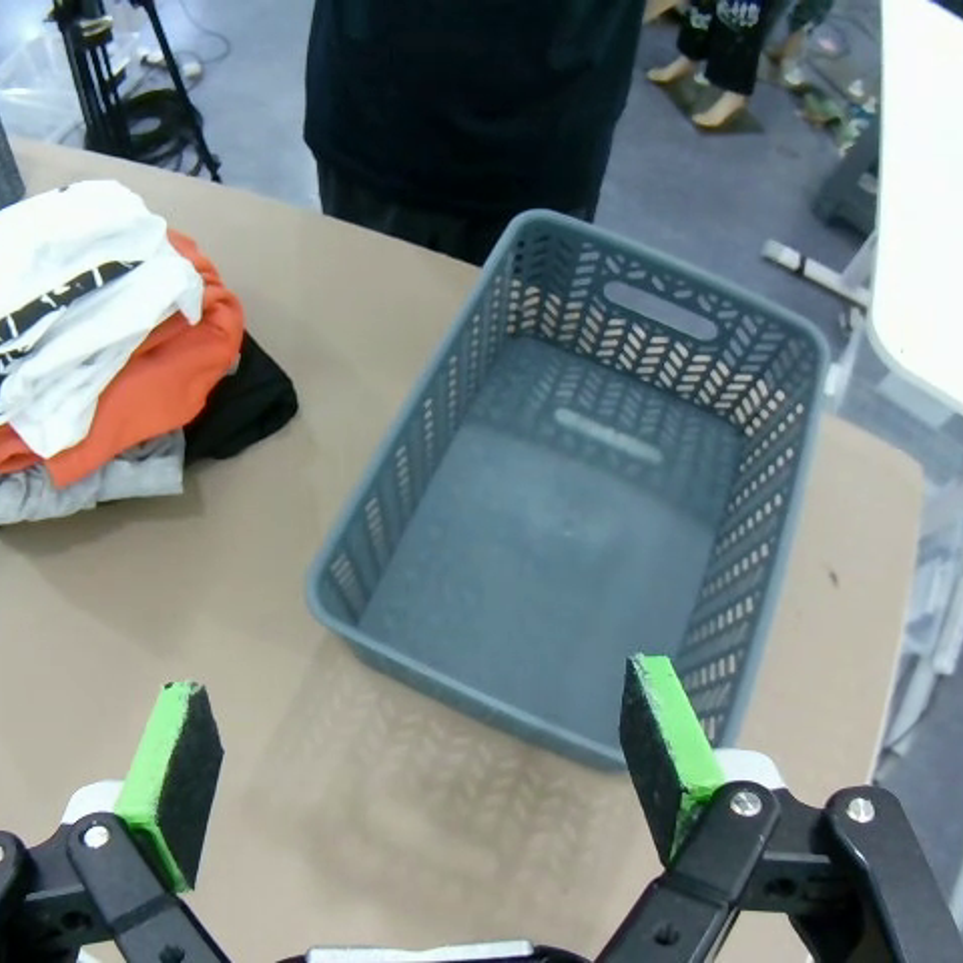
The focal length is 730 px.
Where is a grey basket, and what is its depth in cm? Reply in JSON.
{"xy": [574, 502], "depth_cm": 50.3}
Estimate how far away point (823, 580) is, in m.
0.49
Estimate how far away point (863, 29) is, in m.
2.52
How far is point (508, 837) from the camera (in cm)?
41.6
